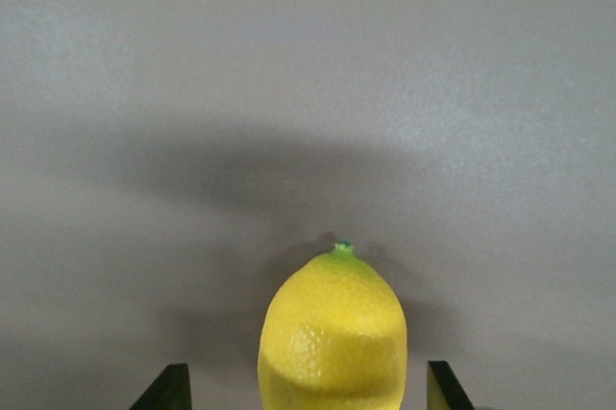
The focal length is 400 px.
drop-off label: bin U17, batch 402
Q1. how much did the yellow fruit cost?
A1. Can't tell its price from the photo.

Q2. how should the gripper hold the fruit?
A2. Close gently on both sides and stop at light contact so it doesn't bruise or slip.

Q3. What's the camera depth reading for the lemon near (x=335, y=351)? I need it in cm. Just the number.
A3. 13.5

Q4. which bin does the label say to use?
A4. bin U17

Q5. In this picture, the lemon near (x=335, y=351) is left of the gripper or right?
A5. right

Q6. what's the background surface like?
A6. plain, smooth grey surface

